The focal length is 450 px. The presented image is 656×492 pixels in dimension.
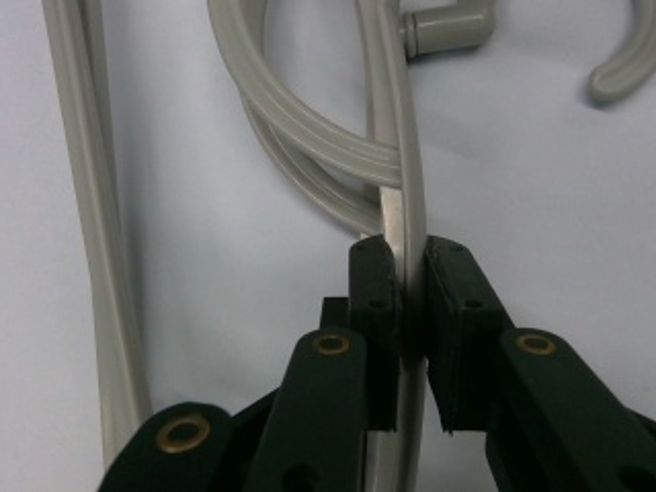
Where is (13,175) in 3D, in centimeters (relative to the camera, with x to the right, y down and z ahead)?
(-11.3, -2.6, 17.0)

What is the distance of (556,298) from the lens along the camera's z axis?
0.407 ft

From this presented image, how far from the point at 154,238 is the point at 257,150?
0.045 m

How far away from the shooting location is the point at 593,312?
12.1 centimetres

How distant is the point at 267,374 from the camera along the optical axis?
0.462 ft

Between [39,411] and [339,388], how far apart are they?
14.0cm

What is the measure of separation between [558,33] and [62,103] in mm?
158

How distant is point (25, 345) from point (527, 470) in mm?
165

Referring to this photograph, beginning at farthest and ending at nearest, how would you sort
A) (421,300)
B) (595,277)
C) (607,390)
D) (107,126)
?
(107,126) > (595,277) > (421,300) > (607,390)

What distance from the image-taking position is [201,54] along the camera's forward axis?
0.158 metres

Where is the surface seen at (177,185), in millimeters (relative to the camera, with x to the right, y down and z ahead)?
(-50, -20, 155)

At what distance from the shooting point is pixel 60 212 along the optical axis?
0.164 m

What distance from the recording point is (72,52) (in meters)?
0.137

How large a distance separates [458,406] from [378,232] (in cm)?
5.2

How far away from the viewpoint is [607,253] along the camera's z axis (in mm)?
122

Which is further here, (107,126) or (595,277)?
(107,126)

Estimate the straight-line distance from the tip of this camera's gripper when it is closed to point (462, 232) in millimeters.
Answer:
32

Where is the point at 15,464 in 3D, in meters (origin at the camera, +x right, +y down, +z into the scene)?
(-0.103, 0.072, 0.157)

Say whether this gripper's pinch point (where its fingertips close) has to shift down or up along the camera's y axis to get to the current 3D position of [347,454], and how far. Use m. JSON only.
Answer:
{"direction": "down", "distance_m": 0.017}

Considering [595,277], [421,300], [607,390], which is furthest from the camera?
[595,277]

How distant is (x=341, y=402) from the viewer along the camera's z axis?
0.194ft

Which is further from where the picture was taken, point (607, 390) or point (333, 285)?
point (333, 285)

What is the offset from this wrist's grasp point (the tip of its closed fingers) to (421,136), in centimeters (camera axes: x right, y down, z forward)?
(1.1, -4.1, 2.7)

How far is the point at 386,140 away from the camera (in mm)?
104

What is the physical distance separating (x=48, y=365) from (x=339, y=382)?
13.6cm

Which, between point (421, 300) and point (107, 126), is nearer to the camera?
point (421, 300)

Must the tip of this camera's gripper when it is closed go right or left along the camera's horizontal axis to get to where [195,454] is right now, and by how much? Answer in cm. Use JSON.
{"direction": "left", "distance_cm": 3.4}
